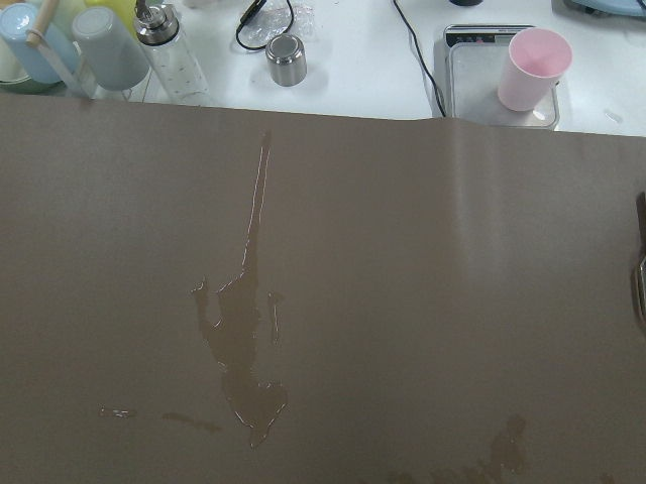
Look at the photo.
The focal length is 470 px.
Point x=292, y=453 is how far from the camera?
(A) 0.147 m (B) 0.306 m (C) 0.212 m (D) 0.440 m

(D) 0.440 m

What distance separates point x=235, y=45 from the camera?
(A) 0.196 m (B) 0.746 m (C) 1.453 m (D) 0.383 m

(B) 0.746 m

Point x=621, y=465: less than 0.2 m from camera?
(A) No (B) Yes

(A) No

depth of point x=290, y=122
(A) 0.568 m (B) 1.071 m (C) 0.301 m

(A) 0.568 m

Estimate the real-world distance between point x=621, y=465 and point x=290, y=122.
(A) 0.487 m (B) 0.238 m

(A) 0.487 m

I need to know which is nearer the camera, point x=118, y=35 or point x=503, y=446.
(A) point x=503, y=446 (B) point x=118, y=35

(A) point x=503, y=446

